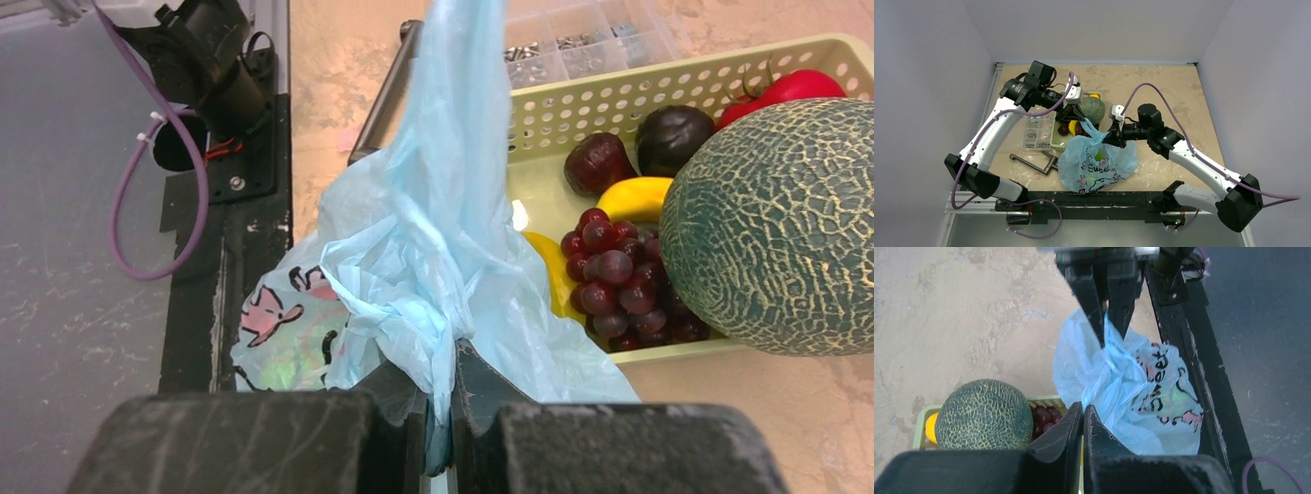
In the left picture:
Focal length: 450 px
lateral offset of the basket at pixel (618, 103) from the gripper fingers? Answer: Maybe 14.1 cm to the right.
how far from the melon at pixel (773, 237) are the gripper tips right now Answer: 13.6 cm in a straight line.
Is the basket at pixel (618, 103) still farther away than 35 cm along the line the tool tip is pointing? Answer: No.
